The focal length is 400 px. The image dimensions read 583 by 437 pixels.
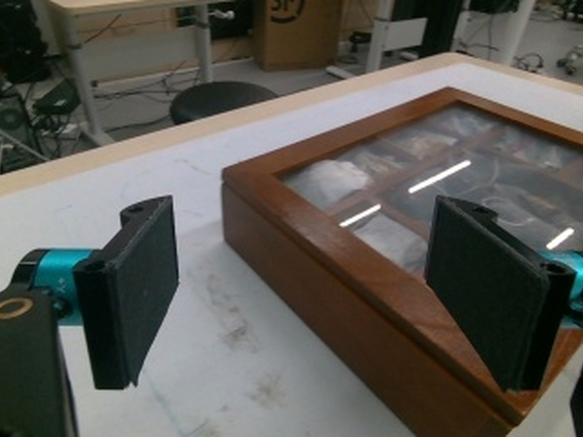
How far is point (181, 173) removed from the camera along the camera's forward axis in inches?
13.97

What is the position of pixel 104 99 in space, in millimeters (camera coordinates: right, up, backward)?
(-1042, 666, -2139)

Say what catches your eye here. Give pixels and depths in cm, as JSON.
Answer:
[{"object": "box", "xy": [392, 274], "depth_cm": 18.5}]

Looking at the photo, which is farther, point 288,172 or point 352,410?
point 288,172

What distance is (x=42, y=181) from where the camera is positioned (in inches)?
13.50

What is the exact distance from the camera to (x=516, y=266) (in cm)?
7.7

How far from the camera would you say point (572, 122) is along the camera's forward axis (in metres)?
0.500

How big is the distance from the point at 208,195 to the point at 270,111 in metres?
0.223

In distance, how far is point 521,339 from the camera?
3.00 inches

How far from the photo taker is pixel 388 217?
0.774 ft

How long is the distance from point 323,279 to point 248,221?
6.7cm

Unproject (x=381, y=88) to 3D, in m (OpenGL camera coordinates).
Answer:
(0.126, 0.183, -0.562)

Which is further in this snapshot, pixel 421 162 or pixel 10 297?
pixel 421 162

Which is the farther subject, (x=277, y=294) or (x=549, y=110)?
(x=549, y=110)

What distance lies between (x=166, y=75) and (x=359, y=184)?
100.00 inches

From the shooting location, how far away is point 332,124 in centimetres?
45.6

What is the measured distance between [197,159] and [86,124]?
1606 millimetres

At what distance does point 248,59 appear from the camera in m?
2.791
